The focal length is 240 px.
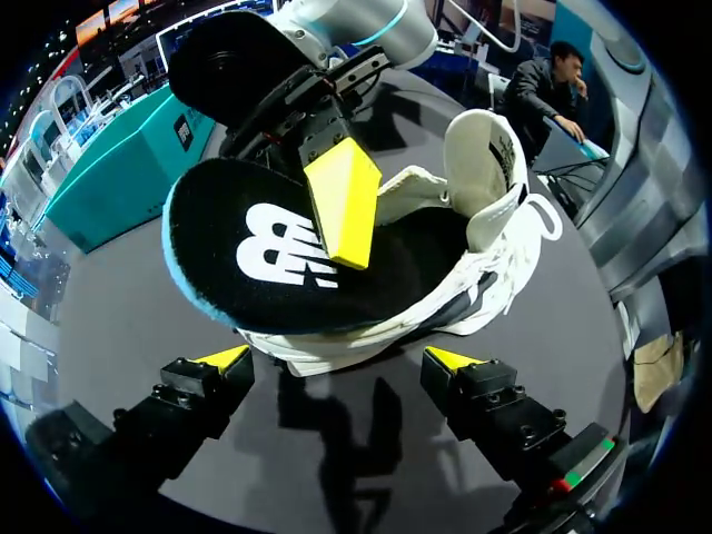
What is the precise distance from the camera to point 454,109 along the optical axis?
1.404ft

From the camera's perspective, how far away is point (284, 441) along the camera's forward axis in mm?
147

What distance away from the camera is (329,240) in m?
0.071

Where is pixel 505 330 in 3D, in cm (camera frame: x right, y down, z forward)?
(15.5, 6.4, 19.0)

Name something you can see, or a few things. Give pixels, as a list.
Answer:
- insole [257,256]

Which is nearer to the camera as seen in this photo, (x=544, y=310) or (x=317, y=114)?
(x=317, y=114)

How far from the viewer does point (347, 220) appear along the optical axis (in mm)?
72

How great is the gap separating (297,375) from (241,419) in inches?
2.65

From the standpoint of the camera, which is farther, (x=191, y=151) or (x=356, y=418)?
(x=191, y=151)

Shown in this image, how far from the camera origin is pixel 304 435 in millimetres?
151

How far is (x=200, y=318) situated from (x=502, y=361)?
0.295 m

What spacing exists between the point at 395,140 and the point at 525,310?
1.011ft

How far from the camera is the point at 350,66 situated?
0.091 m

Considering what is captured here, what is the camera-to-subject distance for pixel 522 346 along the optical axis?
181mm

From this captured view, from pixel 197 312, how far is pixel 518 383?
0.327m

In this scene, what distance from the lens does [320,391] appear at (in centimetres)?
17.0

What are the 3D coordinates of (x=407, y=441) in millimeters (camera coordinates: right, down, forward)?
(48, 141, 148)

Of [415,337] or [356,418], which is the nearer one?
[356,418]
